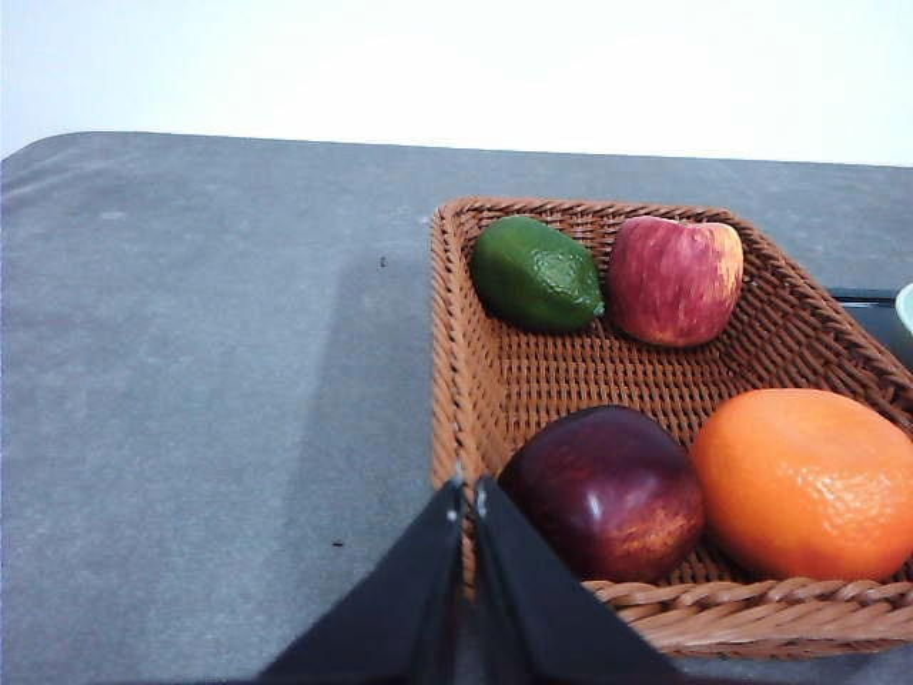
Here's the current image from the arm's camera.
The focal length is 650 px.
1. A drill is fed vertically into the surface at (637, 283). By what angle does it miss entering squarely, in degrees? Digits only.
81
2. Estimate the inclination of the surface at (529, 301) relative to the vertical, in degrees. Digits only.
0
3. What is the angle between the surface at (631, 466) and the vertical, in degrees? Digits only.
72
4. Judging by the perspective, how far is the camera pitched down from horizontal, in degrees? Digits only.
33
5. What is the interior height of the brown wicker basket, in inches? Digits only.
2.2
